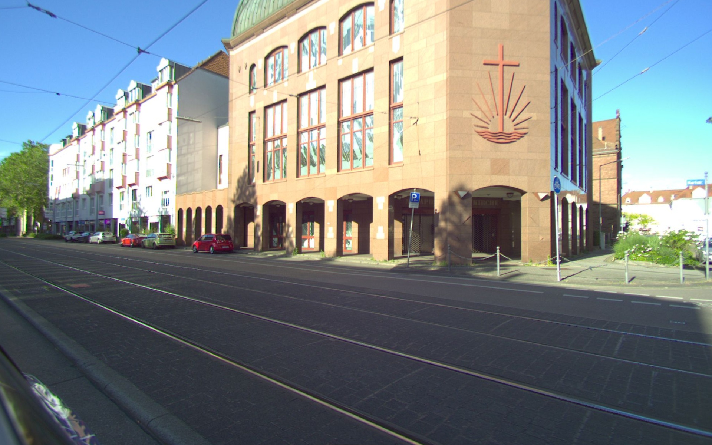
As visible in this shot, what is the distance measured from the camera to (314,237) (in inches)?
1075

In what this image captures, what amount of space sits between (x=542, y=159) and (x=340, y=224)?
36.3 ft

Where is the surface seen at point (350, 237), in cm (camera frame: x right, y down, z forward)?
(1, 107, 2539)

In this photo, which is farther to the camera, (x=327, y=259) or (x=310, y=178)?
(x=327, y=259)

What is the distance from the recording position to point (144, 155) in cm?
4140

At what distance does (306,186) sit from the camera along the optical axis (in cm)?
2380

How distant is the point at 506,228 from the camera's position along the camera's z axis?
2341cm

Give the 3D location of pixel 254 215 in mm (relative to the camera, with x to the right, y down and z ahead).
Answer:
(-7924, -489, 30529)

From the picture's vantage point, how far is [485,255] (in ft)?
83.8

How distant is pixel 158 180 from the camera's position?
3762 centimetres

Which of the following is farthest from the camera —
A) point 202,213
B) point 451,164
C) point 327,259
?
point 202,213

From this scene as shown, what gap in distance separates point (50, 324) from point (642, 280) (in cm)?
1844

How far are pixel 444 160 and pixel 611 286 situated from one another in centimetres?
811

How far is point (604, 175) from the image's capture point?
62836 millimetres

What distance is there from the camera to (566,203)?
2271 cm

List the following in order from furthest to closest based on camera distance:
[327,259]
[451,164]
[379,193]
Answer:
[327,259] > [379,193] > [451,164]

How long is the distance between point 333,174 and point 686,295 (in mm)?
16296

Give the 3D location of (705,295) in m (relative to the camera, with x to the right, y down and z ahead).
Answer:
(10.75, 2.19, 11.21)

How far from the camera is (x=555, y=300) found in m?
10.5

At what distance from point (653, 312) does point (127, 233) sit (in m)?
49.2

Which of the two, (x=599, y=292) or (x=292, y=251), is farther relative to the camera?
(x=292, y=251)

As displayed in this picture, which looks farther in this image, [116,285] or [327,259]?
[327,259]

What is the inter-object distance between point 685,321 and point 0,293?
18.9m
